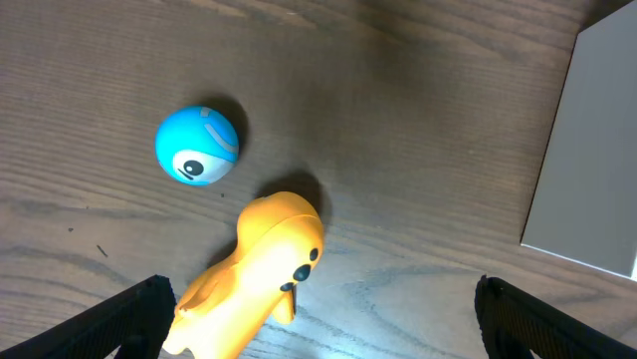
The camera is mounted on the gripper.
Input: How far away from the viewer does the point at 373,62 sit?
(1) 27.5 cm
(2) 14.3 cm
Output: 1
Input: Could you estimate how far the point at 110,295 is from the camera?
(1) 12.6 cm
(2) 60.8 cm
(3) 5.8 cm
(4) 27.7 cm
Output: 4
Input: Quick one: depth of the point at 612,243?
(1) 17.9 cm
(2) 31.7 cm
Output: 1
